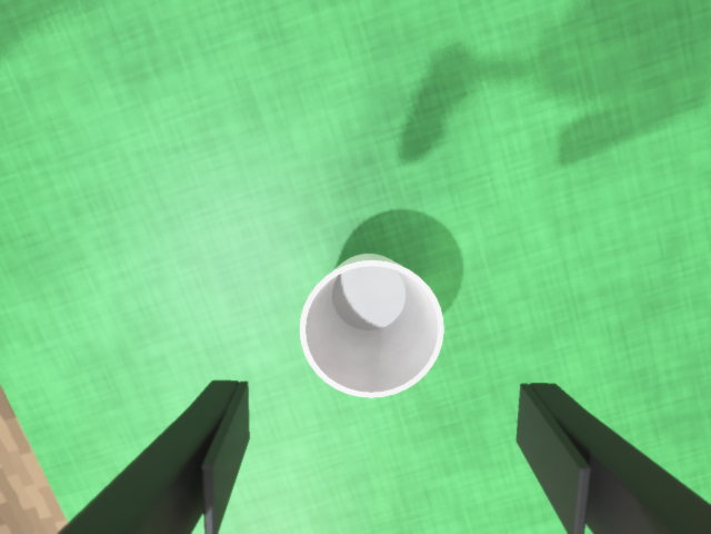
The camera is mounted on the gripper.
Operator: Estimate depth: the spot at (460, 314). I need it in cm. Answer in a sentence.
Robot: From the lens, the spot at (460, 314) is about 39.6 centimetres away.
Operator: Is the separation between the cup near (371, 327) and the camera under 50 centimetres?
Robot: yes
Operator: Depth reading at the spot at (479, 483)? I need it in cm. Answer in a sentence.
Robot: The depth at the spot at (479, 483) is 42.4 centimetres.
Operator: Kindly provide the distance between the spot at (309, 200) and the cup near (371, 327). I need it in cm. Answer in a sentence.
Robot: The distance separating the spot at (309, 200) and the cup near (371, 327) is roughly 9.3 centimetres.
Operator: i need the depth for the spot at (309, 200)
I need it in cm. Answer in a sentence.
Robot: The z-distance from the camera to the spot at (309, 200) is 37.9 centimetres.
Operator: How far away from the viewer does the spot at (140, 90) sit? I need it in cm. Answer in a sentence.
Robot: The spot at (140, 90) is at a depth of 36.4 centimetres.
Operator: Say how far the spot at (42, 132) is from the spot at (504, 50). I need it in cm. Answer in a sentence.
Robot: Measured point to point, the spot at (42, 132) and the spot at (504, 50) are 29.0 centimetres apart.
